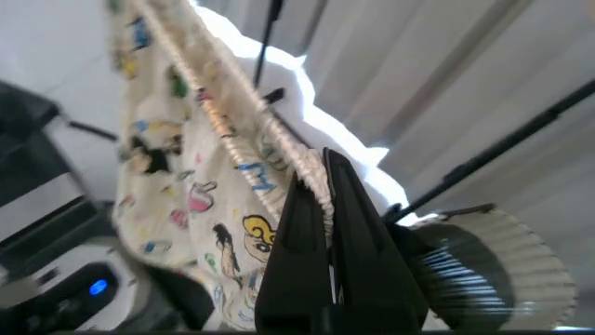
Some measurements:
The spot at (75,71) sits 43.6 inches from the camera.
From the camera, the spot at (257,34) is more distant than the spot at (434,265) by 17.6 inches.
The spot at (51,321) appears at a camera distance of 15.8 inches.
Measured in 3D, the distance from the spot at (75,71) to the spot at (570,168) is 66.1 inches.
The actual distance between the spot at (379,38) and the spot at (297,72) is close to 18.8 inches.
